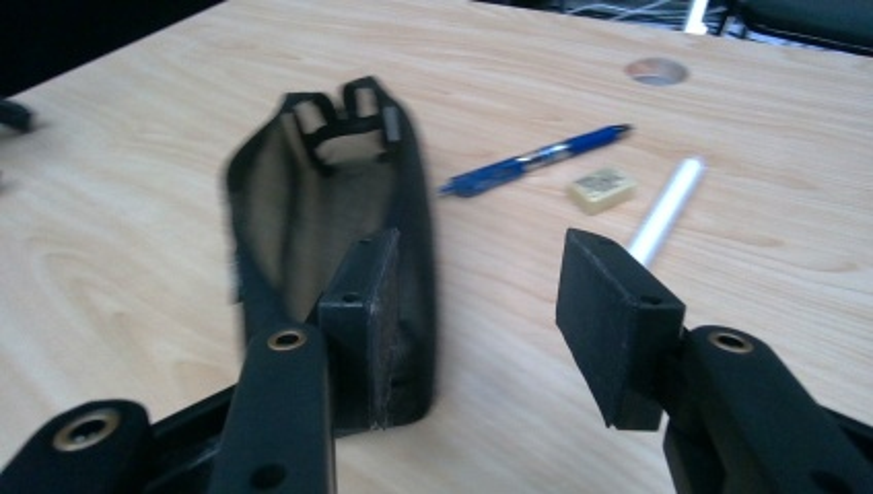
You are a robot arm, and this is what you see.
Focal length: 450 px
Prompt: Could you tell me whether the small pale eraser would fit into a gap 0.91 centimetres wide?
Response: no

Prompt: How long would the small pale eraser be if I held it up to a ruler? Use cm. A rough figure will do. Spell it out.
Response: four centimetres

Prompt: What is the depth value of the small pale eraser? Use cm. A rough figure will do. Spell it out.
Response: twenty-six centimetres

